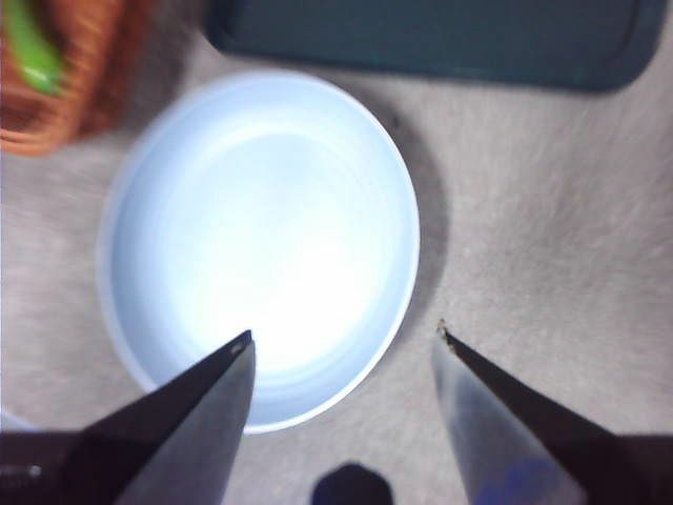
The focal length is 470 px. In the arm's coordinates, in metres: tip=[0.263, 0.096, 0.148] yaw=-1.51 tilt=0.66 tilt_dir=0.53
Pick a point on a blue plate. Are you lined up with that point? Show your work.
Blue plate: pixel (159, 348)
Going straight down, the gripper lands at: (429, 358)
Error right in the picture ≈ -0.170 m
Error up in the picture ≈ 0.002 m
Picture right, in the arm's axes = (cos(yaw), sin(yaw)) = (cos(-1.51), sin(-1.51)) = (0.061, -0.998)
Picture up, in the arm's axes = (-sin(yaw), cos(yaw)) = (0.998, 0.061)
Move = error right * picture right + error up * picture up = -0.170 * (0.061, -0.998) + 0.002 * (0.998, 0.061) = (-0.008, 0.170) m
New position = tip + move = (0.263, 0.096) + (-0.008, 0.170) = (0.255, 0.266) m
Length of the move = sqrt((-0.008)^2 + 0.170^2) = 0.170 m
Lined up (within 0.02 m)? 0.170 >= 0.02, so no
